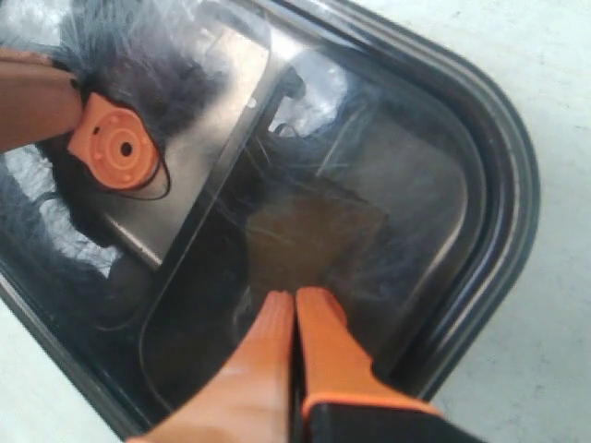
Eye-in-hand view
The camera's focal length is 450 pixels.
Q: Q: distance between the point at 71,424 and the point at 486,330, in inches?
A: Just about 8.5 inches.
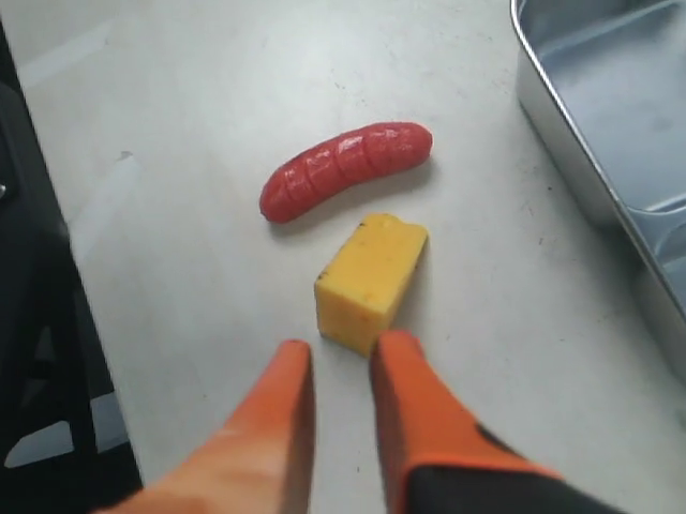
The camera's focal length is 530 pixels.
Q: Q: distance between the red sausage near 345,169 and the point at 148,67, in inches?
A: Just about 6.4 inches.
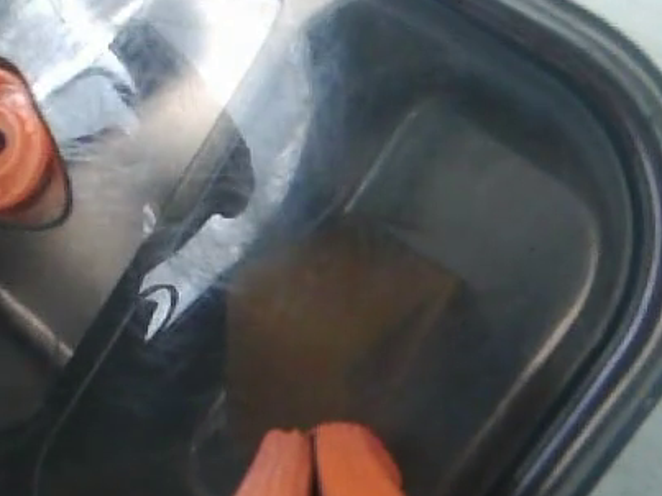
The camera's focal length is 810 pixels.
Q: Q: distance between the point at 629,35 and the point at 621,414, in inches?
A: Just about 3.9 inches.
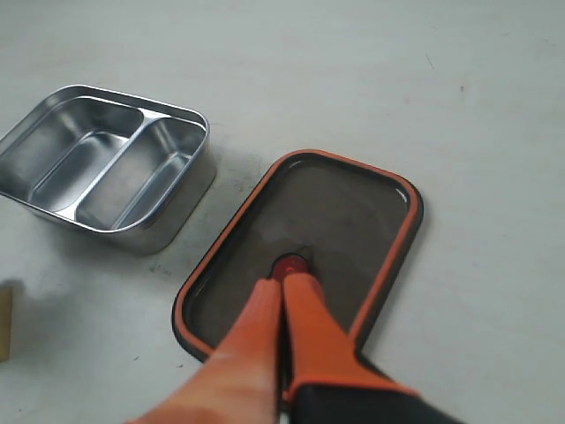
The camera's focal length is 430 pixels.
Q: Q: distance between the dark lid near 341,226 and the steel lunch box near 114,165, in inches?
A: Just about 8.9 inches.
